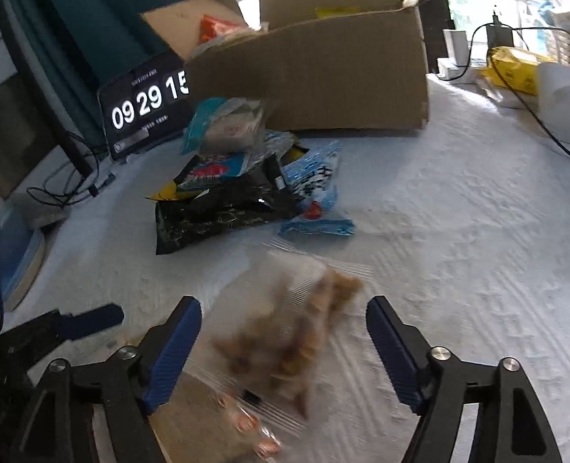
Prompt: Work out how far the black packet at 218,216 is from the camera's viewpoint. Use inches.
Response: 8.0 inches

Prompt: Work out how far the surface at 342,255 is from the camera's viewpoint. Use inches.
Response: 6.9 inches

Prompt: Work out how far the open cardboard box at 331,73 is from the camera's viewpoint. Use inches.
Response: 8.4 inches

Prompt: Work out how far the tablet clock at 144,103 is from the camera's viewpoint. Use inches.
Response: 16.5 inches

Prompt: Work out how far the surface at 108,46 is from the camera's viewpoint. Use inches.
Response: 14.5 inches

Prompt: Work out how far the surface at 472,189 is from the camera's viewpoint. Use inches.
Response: 6.7 inches

